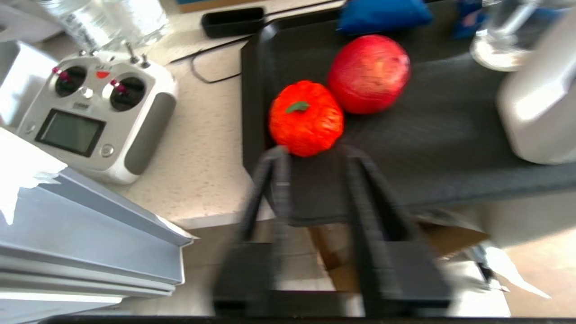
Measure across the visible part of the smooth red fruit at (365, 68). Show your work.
Physical size ≈ 8.3 cm
Endpoints: (346, 44), (393, 103)
Size in pixels = √((393 − 346)² + (103 − 44)²) = 75 px
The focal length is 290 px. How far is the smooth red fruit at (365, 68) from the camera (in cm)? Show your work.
Depth = focal length × physical size / size in pixels = 290 × 8.3 / 75 = 32.1 cm
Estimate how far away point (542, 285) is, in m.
1.062
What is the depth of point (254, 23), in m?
0.461
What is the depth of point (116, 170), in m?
0.329
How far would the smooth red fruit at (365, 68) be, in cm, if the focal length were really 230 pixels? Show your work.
Depth = focal length × physical size / size in pixels = 230 × 8.3 / 75 = 25.5 cm
